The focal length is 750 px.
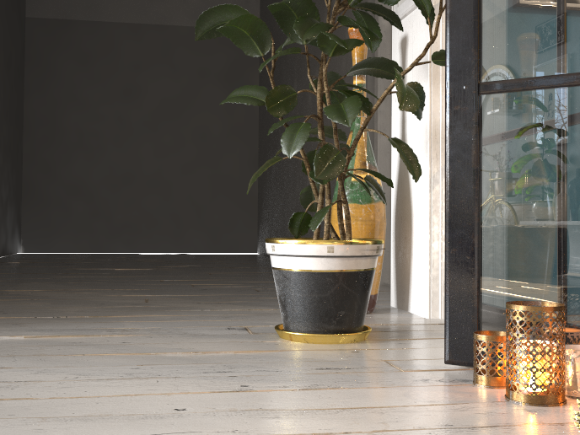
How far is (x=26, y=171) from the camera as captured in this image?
27.0ft

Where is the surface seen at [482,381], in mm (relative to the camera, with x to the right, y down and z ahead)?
(404, 344, 1577)

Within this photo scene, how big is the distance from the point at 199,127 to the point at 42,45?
1.96 meters

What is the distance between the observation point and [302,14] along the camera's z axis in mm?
2240

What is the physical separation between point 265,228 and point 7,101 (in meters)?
2.92

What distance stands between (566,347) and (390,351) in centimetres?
59

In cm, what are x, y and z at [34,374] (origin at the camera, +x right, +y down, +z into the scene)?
(-57, 35, 166)

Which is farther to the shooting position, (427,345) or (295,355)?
(427,345)

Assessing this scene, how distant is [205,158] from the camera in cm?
860

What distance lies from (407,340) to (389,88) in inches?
29.3

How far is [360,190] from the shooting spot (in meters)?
2.81

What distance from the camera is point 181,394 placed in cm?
148

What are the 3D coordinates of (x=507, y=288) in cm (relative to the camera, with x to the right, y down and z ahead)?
(49, 16, 170)

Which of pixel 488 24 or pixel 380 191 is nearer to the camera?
pixel 488 24

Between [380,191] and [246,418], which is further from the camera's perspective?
[380,191]

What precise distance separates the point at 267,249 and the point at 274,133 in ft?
17.9

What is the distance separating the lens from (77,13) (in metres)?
8.34

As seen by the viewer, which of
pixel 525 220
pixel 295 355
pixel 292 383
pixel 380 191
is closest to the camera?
pixel 292 383

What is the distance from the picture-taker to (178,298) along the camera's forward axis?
3361 mm

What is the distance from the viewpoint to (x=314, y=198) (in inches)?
97.5

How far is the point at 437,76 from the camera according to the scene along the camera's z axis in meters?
2.74

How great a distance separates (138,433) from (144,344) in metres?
0.90

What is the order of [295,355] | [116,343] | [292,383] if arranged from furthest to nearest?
[116,343] → [295,355] → [292,383]
